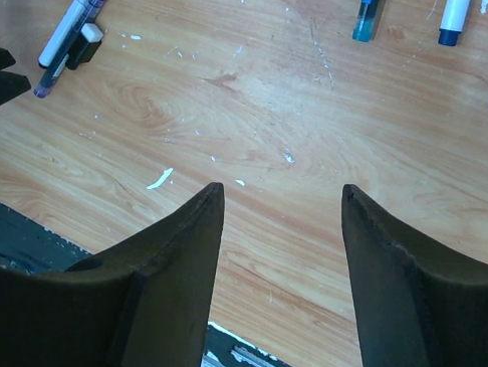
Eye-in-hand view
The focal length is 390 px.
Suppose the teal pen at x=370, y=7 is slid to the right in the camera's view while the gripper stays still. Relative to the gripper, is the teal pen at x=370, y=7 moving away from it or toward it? away from it
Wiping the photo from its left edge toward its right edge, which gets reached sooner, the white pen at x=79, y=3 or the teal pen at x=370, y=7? the white pen
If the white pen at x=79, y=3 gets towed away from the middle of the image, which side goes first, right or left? left
